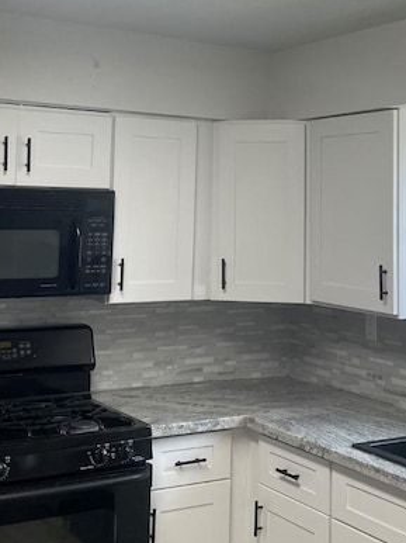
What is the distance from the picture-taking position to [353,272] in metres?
3.50

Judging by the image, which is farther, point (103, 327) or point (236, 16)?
point (103, 327)

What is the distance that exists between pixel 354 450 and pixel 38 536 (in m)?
1.06

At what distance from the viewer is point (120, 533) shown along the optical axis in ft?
10.5

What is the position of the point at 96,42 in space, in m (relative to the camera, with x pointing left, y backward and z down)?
(0.43, -3.56, -0.91)

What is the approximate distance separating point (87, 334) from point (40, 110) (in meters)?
0.95

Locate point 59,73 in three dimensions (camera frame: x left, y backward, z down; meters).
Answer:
(0.56, -3.50, -0.77)

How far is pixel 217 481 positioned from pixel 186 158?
130 cm

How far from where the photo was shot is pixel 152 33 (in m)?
3.63

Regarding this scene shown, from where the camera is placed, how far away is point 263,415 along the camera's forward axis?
137 inches

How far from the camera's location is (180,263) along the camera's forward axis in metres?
3.80

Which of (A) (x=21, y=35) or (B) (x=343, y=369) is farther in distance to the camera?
(B) (x=343, y=369)

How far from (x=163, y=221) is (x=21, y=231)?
61 cm

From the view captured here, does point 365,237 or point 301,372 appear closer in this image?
point 365,237

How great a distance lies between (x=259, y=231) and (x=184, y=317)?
1.92 ft

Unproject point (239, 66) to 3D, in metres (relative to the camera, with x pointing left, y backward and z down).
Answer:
(-0.16, -3.91, -0.90)

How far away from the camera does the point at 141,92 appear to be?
3676mm

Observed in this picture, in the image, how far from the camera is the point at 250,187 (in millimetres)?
3797

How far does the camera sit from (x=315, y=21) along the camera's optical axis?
3.33 meters

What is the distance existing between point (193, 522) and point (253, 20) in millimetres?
1873

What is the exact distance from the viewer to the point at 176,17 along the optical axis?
3.32 meters
